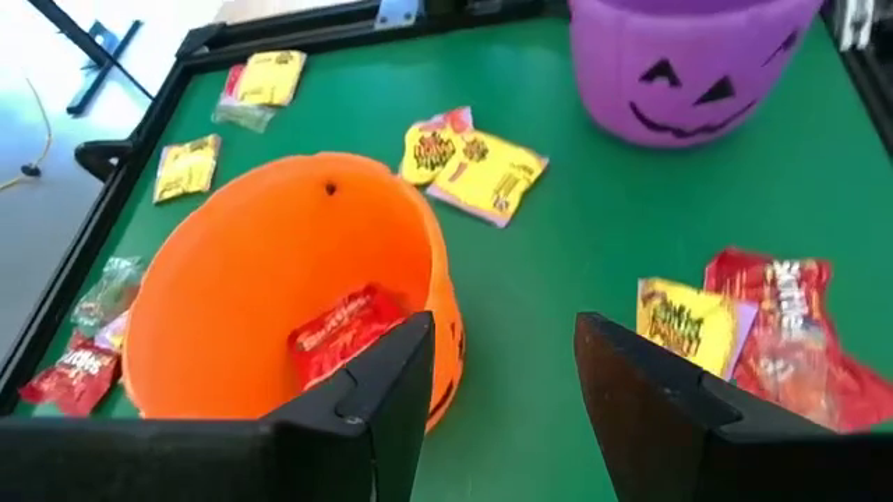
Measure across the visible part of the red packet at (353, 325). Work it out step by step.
Real span ≈ 8.3 cm
Opposite edges: (295, 363), (393, 300)
Span in the image = √((393 - 295)² + (363 - 300)²) = 117 px
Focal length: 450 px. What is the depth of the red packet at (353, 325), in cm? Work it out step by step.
Distance from the camera = focal length · real span / span in the image = 450 · 8.3 / 117 = 31.9 cm
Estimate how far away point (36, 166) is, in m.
2.13
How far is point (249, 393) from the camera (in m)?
0.29
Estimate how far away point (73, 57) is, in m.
2.59
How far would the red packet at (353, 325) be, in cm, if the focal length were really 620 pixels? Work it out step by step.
Distance from the camera = focal length · real span / span in the image = 620 · 8.3 / 117 = 44.0 cm
